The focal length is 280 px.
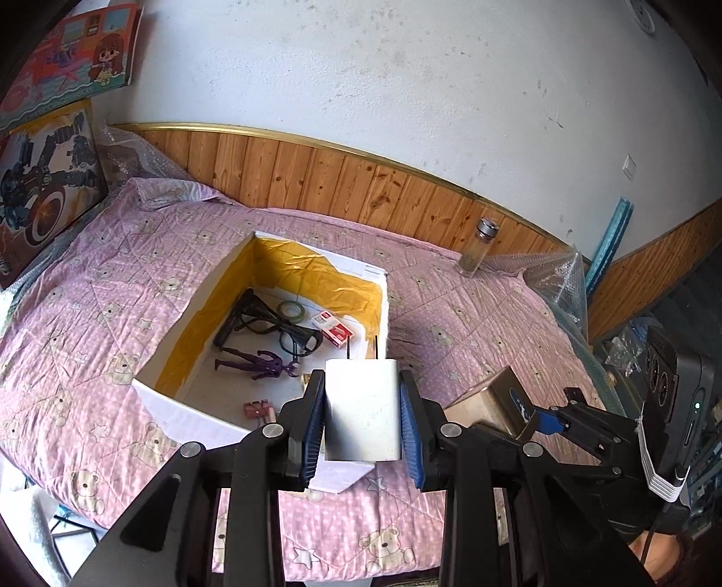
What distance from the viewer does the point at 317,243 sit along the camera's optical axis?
0.69m

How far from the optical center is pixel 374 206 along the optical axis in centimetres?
78.1

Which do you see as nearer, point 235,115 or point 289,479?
point 289,479

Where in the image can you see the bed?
(113,289)

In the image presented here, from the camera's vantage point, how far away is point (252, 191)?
715 millimetres

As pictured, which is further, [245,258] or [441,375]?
[441,375]

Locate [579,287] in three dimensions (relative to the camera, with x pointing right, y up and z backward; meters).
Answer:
(0.915, 0.077, -0.895)

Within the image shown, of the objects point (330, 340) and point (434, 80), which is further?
point (434, 80)

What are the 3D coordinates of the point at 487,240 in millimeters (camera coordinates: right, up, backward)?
(377, 196, -752)

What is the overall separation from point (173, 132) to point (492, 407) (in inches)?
36.75

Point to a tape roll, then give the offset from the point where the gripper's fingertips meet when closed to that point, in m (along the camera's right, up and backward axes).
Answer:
[291,309], offset (-0.120, 0.028, -0.340)

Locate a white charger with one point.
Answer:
(363,406)

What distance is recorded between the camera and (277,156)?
65.8 cm

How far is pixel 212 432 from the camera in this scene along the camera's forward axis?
0.20 metres

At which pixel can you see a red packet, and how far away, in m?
(334, 332), 0.450 m

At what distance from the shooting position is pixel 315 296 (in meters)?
0.48

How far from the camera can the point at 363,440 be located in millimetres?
93

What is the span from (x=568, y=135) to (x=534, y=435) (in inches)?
36.56

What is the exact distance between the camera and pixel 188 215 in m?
0.60

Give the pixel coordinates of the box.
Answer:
[321, 477]

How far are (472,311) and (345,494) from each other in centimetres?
54.0

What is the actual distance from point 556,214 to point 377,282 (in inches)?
33.60
